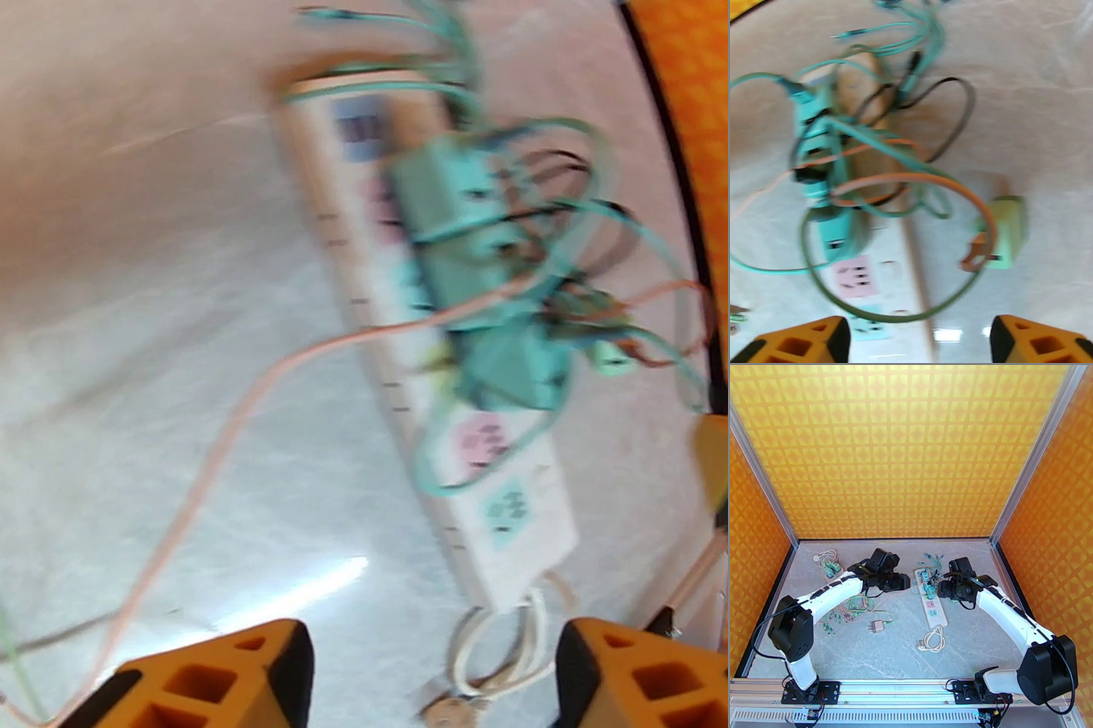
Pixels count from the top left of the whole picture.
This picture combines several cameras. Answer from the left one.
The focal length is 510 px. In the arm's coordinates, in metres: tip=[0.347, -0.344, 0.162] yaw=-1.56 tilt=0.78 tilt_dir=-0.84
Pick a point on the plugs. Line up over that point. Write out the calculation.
Plugs: pixel (462, 229)
Going straight down, the gripper lands at: (229, 497)
Gap right in the image ≈ 0.072 m
Gap up in the image ≈ 0.111 m
Image right, in the arm's axes = (cos(yaw), sin(yaw)) = (cos(-1.56), sin(-1.56)) = (0.011, -1.000)
Image up, in the arm's axes = (-sin(yaw), cos(yaw)) = (1.000, 0.011)
Move = gap right * image right + gap up * image up = 0.072 * (0.011, -1.000) + 0.111 * (1.000, 0.011) = (0.112, -0.071) m
New position = tip + move = (0.347, -0.344) + (0.112, -0.071) = (0.459, -0.415) m
Distance to move = sqrt(0.112^2 + (-0.071)^2) = 0.133 m
Lined up to begin with (within 0.02 m)? 0.133 >= 0.02, so no
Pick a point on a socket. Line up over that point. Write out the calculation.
Socket: pixel (508, 517)
Going straight down, the gripper lands at: (229, 497)
Gap right in the image ≈ 0.141 m
Gap up in the image ≈ -0.023 m
Image right, in the arm's axes = (cos(yaw), sin(yaw)) = (cos(-1.56), sin(-1.56)) = (0.011, -1.000)
Image up, in the arm's axes = (-sin(yaw), cos(yaw)) = (1.000, 0.011)
Move = gap right * image right + gap up * image up = 0.141 * (0.011, -1.000) + (-0.023) * (1.000, 0.011) = (-0.021, -0.141) m
New position = tip + move = (0.347, -0.344) + (-0.021, -0.141) = (0.326, -0.485) m
Distance to move = sqrt((-0.021)^2 + (-0.141)^2) = 0.143 m
Lined up to begin with (within 0.02 m)? 0.143 >= 0.02, so no
